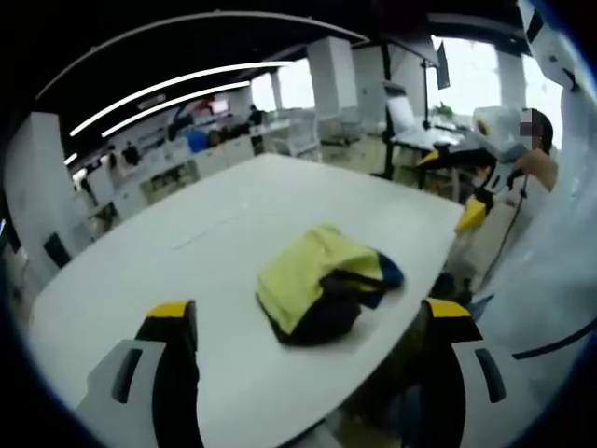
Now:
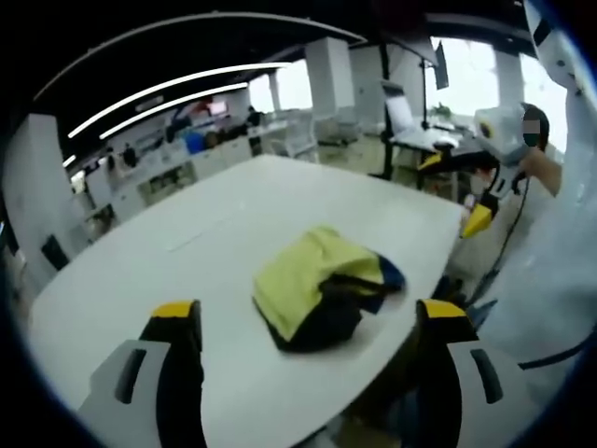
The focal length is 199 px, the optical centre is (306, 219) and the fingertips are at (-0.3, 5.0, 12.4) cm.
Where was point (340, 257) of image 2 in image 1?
[342, 254]
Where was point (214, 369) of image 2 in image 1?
[213, 366]
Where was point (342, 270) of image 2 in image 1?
[343, 266]
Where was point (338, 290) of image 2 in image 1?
[339, 286]
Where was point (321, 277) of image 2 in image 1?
[323, 272]
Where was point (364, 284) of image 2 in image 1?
[365, 280]
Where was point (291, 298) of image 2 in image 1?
[294, 293]
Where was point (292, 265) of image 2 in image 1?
[295, 262]
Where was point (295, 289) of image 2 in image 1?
[297, 285]
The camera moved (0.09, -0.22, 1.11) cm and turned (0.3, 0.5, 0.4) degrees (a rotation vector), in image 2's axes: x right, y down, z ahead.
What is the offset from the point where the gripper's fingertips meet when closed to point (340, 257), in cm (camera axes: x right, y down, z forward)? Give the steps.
In image 1: (342, 254)
Lens distortion: small
With the camera's turn undone = (342, 254) rotated by (-0.3, -0.5, -0.4) degrees = (340, 255)
Shift in y = 255 - 257 = -2 px, too small to triangulate
Estimated depth ≈ 36.8 cm
Right of the camera ≈ 6.6 cm
Down from the camera ≈ 7.2 cm
From the fingertips = (right, down, depth) - fingertips = (6.6, 7.2, 36.8) - (-0.3, 5.0, 12.4) = (6.9, 2.2, 24.4) cm
Between the fingers? no
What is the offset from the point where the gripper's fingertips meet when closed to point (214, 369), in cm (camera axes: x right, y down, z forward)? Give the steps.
In image 1: (213, 366)
Lens distortion: too large to triangulate
Estimated depth ≈ 22.4 cm
Right of the camera ≈ -14.8 cm
Down from the camera ≈ 24.1 cm
From the fingertips = (right, down, depth) - fingertips = (-14.8, 24.1, 22.4) - (-0.3, 5.0, 12.4) = (-14.5, 19.1, 10.0) cm
Between the fingers? no
